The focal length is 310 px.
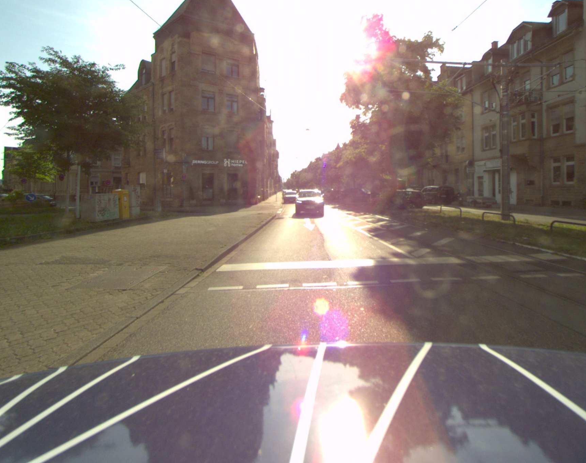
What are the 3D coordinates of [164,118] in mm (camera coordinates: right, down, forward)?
(-11822, -10600, 29109)

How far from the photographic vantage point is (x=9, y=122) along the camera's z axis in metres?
13.2

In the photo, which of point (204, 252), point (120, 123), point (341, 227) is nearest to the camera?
point (204, 252)

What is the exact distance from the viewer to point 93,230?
11.4 meters

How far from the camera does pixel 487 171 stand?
27028 mm

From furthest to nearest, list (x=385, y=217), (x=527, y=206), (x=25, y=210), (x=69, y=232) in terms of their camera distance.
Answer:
(x=25, y=210) → (x=527, y=206) → (x=385, y=217) → (x=69, y=232)

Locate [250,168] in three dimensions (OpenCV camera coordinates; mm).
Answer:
(-4049, -6278, 30544)

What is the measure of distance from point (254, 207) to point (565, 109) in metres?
25.1

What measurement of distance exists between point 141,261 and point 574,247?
10429 millimetres

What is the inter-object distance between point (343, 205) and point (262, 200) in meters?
10.5

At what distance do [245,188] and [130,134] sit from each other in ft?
54.1

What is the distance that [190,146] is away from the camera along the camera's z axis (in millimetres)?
27796

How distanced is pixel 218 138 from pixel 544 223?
2549cm

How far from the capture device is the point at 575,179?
18674mm

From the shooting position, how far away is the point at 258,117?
102 feet

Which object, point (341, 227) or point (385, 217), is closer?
point (341, 227)

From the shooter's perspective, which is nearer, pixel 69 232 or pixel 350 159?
pixel 69 232

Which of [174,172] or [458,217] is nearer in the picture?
[458,217]

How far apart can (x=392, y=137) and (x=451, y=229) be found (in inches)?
345

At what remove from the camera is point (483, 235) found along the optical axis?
10.0 m

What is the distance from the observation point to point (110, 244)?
938 centimetres

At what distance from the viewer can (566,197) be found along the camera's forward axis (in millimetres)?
19556

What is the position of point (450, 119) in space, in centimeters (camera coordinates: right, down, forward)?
(958, -677, 1727)
